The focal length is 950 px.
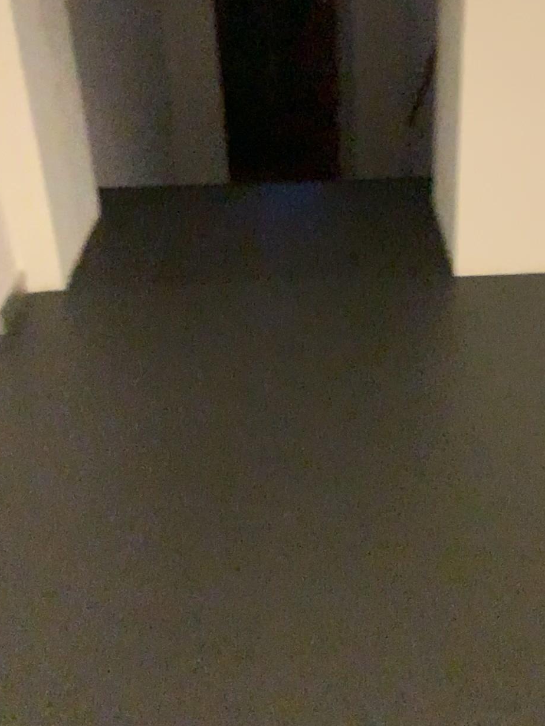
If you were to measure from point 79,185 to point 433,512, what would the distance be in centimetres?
185

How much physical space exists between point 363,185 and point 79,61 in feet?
4.83

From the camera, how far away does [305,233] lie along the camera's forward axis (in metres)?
3.23

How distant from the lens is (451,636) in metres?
1.74

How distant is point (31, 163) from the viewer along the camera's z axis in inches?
110

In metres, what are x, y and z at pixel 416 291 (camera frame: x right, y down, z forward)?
(0.43, -0.22, 2.83)

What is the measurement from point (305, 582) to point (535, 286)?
53.6 inches

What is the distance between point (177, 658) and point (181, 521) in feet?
1.18

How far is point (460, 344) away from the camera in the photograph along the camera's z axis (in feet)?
8.44

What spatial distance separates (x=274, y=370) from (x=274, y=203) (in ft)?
3.85

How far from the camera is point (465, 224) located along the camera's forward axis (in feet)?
9.30

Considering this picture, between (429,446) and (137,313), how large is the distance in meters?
1.03

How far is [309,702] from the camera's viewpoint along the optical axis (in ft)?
5.40

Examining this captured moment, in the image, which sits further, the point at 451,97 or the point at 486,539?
the point at 451,97

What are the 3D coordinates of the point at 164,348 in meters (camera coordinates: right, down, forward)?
(-0.30, -0.04, 2.65)

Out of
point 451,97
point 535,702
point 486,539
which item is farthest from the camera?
point 451,97

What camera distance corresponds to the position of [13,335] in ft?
8.94

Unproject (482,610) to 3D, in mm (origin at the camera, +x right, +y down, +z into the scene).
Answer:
(390, 456, 1786)

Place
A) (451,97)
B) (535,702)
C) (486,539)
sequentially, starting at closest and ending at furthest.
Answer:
(535,702)
(486,539)
(451,97)

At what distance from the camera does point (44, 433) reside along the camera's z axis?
2.34 m

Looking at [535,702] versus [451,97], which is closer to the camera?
[535,702]

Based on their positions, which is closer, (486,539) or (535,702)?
(535,702)

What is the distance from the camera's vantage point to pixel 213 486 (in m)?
2.14
